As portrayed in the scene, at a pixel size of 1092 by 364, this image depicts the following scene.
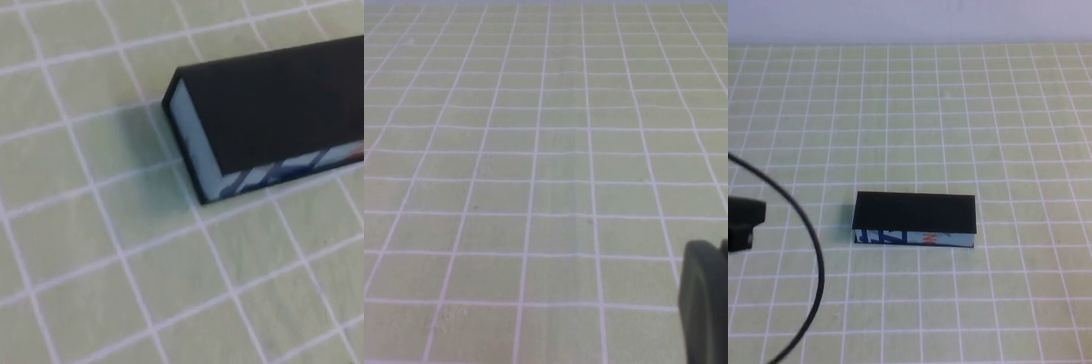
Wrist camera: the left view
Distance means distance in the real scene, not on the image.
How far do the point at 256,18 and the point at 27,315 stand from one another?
23.8 cm

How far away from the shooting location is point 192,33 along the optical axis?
39.6 cm

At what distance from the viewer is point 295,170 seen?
0.349 metres

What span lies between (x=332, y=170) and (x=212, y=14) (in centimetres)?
12.8

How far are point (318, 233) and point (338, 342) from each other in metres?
0.061

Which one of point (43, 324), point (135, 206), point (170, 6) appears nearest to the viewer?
point (43, 324)

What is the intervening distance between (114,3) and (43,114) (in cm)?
8.6

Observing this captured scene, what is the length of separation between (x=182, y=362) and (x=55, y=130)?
0.153 metres

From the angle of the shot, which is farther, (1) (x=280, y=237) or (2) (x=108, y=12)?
(2) (x=108, y=12)

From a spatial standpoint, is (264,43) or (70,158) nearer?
(70,158)

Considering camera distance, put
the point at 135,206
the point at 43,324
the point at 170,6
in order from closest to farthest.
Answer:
the point at 43,324
the point at 135,206
the point at 170,6

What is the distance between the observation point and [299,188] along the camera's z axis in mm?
363

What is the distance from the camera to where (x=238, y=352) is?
0.309 meters

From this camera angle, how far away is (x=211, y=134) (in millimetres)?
321

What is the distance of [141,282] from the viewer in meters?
0.318

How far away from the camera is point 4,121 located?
0.361m

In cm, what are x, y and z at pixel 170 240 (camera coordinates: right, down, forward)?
(-0.6, 3.1, 32.9)

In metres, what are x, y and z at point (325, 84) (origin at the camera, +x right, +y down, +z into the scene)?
(0.081, -0.055, 0.354)

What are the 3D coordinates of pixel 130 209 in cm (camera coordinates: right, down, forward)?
(-3.0, 1.6, 35.4)

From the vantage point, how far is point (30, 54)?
15.15 inches

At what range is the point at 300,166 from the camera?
34.7 centimetres

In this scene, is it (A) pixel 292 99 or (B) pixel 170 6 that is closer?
(A) pixel 292 99

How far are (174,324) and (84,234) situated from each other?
0.239 ft
